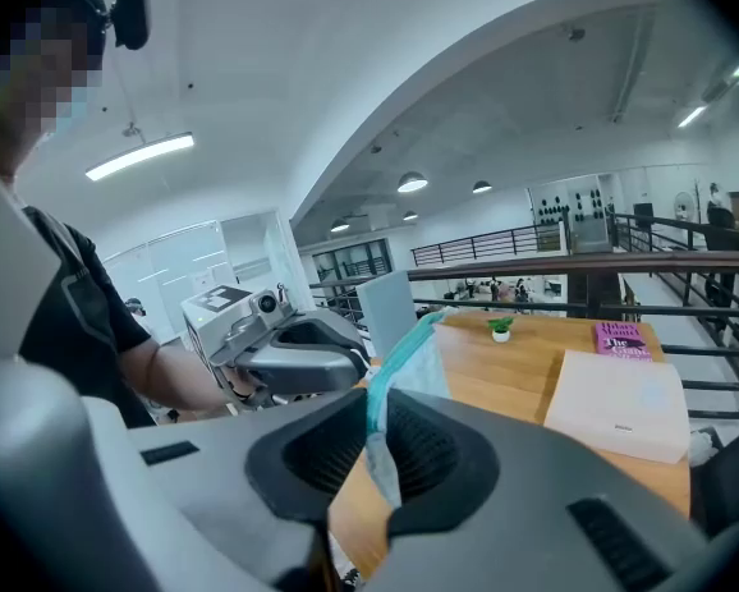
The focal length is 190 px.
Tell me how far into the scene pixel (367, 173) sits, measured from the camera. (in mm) Around 4564 millimetres.
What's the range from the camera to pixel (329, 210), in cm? Looks like 559.5 centimetres.
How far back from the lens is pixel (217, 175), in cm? About 226.4 centimetres from the camera.
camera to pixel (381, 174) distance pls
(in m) Approximately 4.803 metres.
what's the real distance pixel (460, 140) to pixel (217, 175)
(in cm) Estimated: 490.8 centimetres.
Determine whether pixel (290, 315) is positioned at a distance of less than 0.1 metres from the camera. nope
